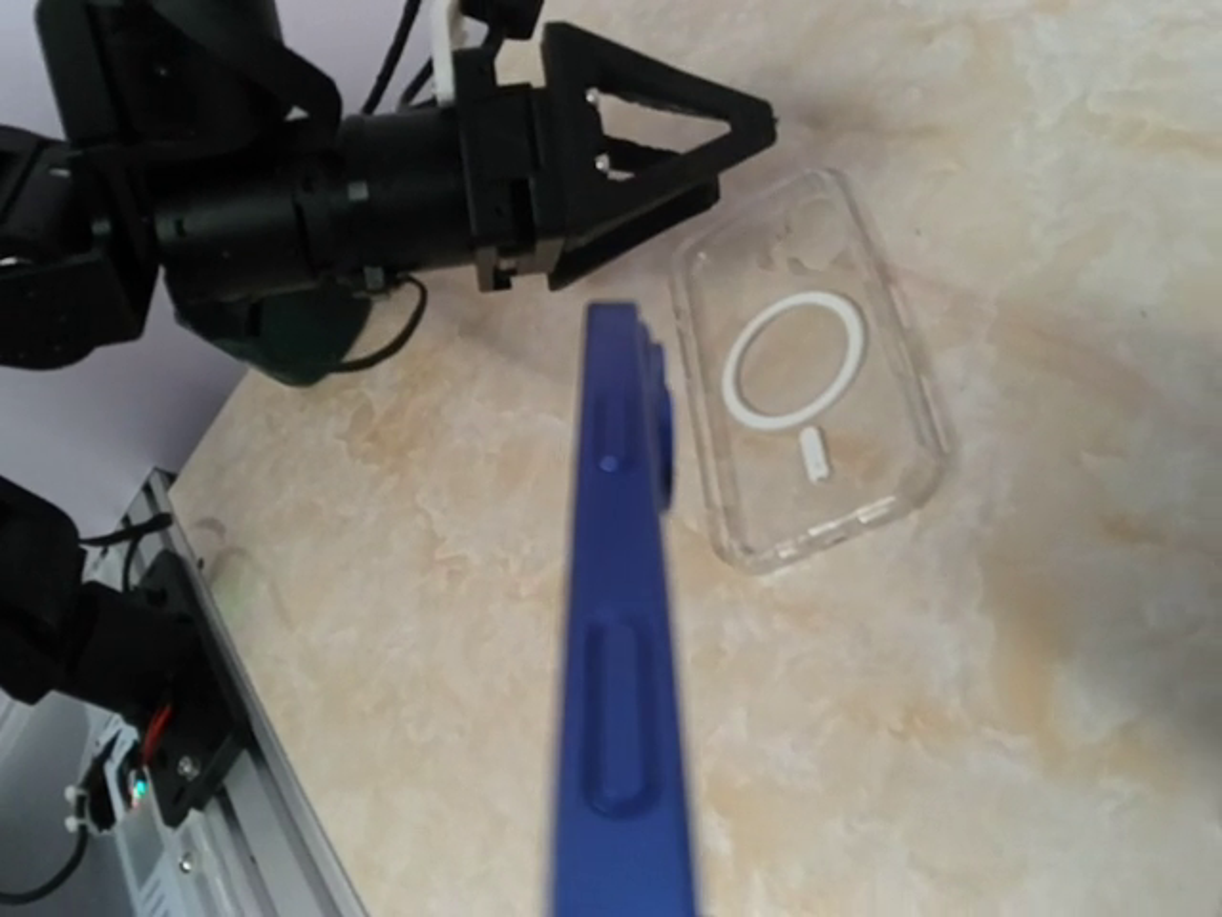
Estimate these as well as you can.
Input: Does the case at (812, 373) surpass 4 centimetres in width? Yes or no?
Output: Yes.
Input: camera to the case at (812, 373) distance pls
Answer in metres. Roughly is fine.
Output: 0.33 metres.
